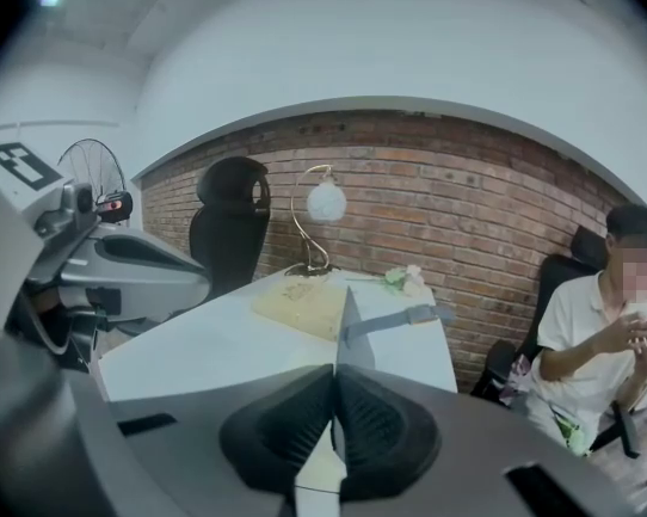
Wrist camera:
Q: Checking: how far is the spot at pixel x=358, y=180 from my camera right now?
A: Estimated at 0.72 metres.
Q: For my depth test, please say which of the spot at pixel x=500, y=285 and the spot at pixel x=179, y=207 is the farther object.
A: The spot at pixel x=179, y=207 is further.
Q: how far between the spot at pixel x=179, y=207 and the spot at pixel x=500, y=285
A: Straight line: 2.14 metres.
